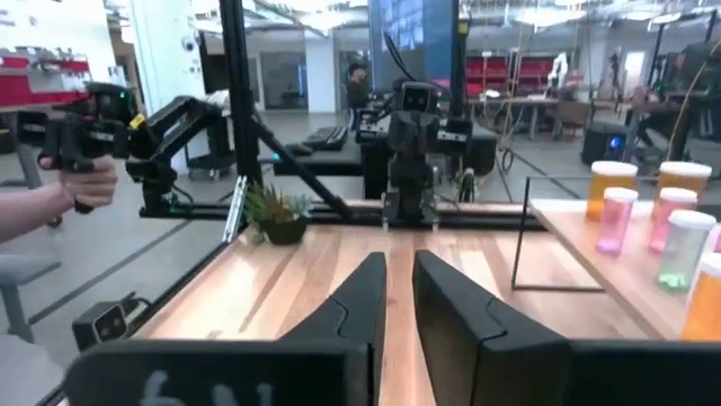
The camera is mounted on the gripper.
(1) Would you say the point at <221, 334> or the point at <454, 254> is farther from the camera?
Solution: point at <454, 254>
(2) Let me know whether the point at <525, 143> is farther from the camera than 32 ft.
Solution: Nope
(3) What is the distance between the camera and the point at <158, 47> (feet)? Leave out the unit.
Solution: 12.1
(4) Work out how far the point at <602, 49> is from the camera's viewpoint. I need it in feet. Leave out the unit.
Solution: 13.8
(5) Depth-wise, which is further back, the point at <650, 208> or the point at <667, 55>?
Solution: point at <667, 55>
(6) Estimate how far the point at <454, 254> lies from the point at <650, 208> in the physical scene. I need it in feet. Leave out the unit.
Solution: 1.0
